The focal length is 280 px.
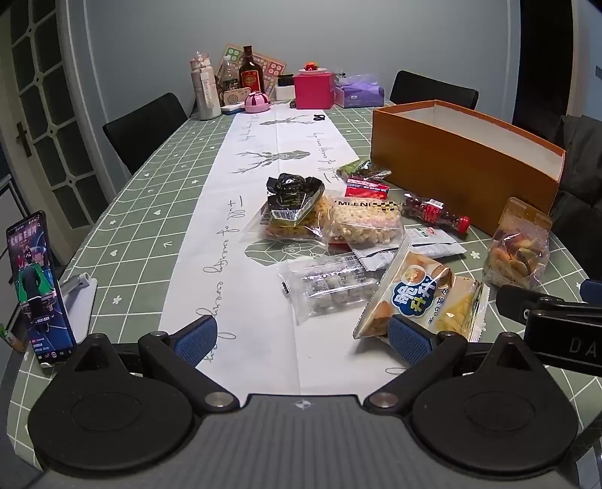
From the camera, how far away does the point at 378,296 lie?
0.226 m

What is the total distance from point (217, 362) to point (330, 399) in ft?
0.639

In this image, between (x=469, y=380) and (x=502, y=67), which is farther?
(x=502, y=67)

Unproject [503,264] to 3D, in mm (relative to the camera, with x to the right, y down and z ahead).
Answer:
(210, 14, 239)

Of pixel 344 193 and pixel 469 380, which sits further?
pixel 344 193

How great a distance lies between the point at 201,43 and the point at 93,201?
114.6 cm

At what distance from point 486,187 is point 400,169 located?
144mm

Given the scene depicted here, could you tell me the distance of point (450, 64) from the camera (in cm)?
98.9

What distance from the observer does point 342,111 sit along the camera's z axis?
0.815m

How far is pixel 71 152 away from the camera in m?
1.143

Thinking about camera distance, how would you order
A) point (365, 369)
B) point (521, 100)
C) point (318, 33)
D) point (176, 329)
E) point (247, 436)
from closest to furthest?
point (247, 436) < point (365, 369) < point (176, 329) < point (318, 33) < point (521, 100)

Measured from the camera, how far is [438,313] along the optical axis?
0.198 metres

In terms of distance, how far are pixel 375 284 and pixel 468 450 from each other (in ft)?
0.769

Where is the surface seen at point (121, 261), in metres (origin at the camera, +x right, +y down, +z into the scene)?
(-0.258, 0.015, 0.340)

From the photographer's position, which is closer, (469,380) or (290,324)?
(469,380)

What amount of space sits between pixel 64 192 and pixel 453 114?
202.8 centimetres

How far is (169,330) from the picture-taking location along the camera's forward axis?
25.3cm

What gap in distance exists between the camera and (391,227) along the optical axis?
0.290 meters

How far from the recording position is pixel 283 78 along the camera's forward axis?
3.219ft

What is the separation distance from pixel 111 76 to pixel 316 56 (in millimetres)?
939

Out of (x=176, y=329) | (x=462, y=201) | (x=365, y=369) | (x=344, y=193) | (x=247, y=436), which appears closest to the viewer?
(x=247, y=436)

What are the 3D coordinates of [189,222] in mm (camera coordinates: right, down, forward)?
(-170, -42, 396)

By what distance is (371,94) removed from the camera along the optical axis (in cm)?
82.2
